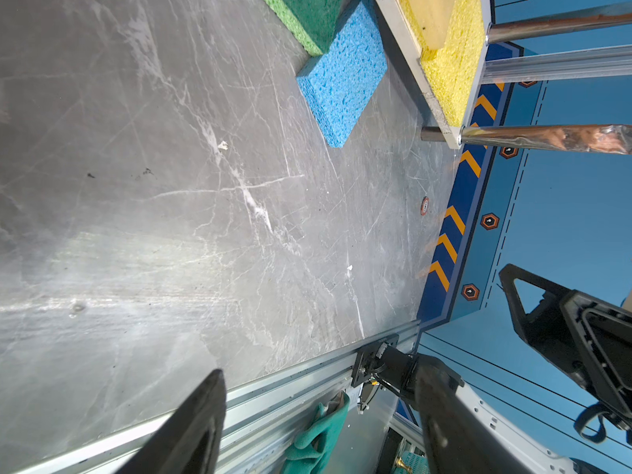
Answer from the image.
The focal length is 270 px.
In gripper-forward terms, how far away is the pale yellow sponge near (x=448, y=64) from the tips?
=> 27.3cm
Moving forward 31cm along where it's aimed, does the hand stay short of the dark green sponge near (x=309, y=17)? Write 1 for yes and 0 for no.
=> 0
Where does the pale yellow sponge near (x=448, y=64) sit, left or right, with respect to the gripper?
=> Right
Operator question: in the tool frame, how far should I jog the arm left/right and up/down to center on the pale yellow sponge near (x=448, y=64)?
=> Right 14.3cm; up 11.1cm
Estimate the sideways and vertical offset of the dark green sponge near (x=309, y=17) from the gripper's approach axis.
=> Left 0.6cm; up 13.4cm
